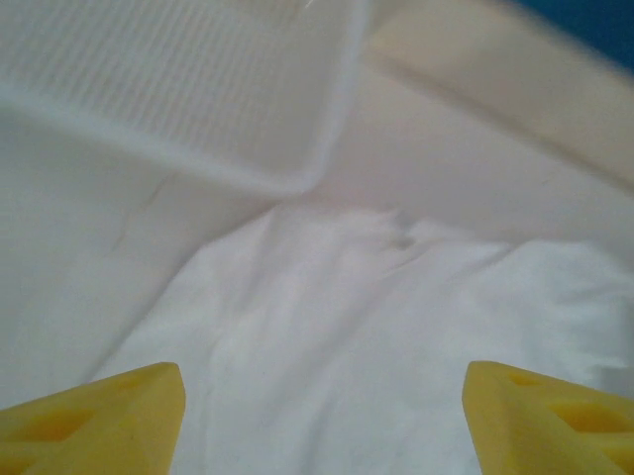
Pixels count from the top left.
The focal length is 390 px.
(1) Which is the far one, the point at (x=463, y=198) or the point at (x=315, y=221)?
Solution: The point at (x=463, y=198).
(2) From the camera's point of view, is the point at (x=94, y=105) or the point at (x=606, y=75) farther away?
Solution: The point at (x=606, y=75).
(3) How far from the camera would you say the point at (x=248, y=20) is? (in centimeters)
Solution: 40.2cm.
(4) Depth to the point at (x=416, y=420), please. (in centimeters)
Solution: 35.6cm.
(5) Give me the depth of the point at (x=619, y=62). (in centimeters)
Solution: 40.3cm.
